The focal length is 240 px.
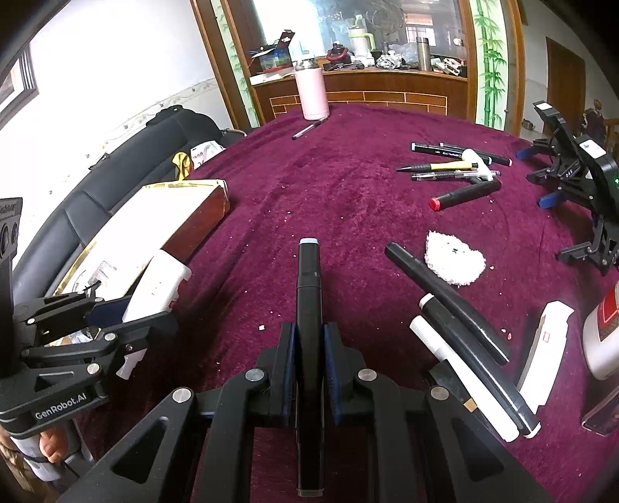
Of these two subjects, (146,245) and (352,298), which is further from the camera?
(146,245)

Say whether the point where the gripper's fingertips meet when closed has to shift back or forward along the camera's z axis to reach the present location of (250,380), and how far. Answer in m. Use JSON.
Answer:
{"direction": "back", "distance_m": 0.055}

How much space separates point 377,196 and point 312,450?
10.47 inches

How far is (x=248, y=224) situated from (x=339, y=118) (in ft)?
1.347

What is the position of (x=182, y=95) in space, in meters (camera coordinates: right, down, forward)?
(-0.859, -1.188, 1.151)

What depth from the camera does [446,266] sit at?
0.540 ft

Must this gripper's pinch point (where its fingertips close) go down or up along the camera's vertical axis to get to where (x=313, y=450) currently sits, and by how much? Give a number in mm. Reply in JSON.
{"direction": "down", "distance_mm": 46}

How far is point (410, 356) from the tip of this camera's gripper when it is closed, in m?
0.081

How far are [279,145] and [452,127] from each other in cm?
39.8

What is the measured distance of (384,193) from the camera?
0.892ft

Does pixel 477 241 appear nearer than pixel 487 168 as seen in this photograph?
Yes

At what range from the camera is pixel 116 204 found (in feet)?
2.772

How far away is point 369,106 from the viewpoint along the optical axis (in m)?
0.524

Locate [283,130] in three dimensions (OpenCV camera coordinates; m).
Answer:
(-0.054, -0.327, 0.498)

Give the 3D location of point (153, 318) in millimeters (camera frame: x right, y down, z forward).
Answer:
(-93, 31, 121)

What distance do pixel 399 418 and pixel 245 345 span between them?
149mm

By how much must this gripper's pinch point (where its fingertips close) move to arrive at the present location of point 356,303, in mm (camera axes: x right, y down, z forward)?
(39, -7, 58)

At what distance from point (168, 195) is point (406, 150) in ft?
1.338

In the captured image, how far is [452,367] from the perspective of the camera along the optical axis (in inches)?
4.92

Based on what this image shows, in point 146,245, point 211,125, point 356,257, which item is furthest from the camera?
point 211,125

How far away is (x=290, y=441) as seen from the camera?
5.02 inches

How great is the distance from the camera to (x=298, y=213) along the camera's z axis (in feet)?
0.912

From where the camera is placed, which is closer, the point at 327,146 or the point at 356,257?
the point at 356,257

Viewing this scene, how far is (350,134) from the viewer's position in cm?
41.9

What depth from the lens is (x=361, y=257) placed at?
0.216 metres

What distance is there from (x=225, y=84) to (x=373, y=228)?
5.424 feet

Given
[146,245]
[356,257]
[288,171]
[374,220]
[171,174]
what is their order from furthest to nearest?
[171,174], [288,171], [146,245], [374,220], [356,257]
